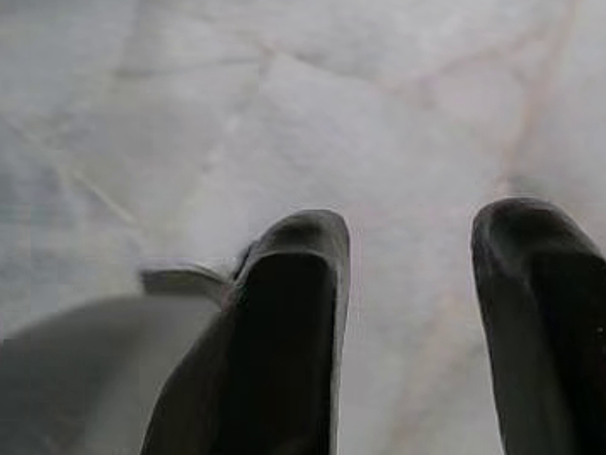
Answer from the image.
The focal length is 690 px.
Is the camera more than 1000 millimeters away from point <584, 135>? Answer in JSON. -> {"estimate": false}
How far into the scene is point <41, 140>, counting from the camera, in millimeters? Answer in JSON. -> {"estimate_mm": 661}
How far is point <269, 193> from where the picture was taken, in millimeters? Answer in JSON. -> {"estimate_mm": 646}
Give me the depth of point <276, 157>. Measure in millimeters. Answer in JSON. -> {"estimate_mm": 644}
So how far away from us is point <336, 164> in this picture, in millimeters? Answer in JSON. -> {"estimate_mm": 640}
